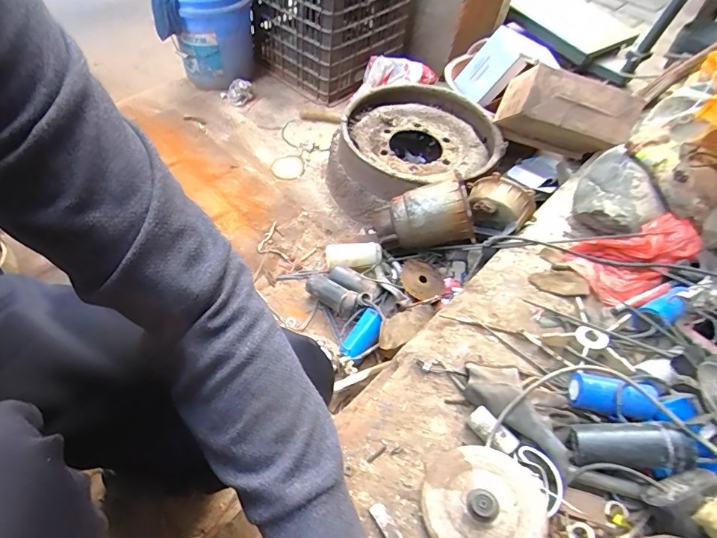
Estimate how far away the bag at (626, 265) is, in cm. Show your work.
Edges: (585, 280), (693, 224)
True size: about 21.2 cm
Size in pixels = sqrt((693 - 585)^2 + (280 - 224)^2) = 122 px
Focal length: about 420 px
Distance from the camera = focal length * true size / size in pixels = 420 * 21.2 / 122 = 73.0 cm
